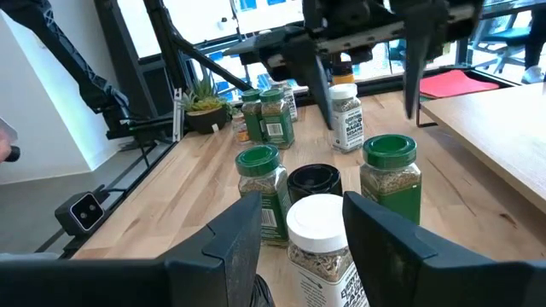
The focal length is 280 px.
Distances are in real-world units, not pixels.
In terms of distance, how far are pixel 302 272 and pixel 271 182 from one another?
0.10m

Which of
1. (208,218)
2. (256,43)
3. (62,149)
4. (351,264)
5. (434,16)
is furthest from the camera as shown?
(62,149)

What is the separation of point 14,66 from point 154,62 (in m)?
1.10

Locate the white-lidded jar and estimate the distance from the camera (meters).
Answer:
[317, 229], 0.168 meters

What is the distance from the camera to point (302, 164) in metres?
0.46

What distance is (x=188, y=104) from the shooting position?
675mm

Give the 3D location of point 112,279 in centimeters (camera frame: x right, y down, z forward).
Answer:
(-2.1, 1.6, 3.5)

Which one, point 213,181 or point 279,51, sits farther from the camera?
point 213,181

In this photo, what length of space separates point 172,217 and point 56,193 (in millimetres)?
2650

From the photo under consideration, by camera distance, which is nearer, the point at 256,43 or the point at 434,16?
the point at 434,16

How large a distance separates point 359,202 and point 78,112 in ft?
10.48

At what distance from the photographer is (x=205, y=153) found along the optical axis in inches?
23.06

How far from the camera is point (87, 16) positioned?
2.79 meters

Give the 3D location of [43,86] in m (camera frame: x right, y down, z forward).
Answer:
(-1.994, -0.583, 2.318)

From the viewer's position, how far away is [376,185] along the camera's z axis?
0.797ft

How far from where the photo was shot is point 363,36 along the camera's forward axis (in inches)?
9.23

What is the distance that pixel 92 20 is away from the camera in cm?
285.1

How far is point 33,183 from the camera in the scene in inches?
104.26
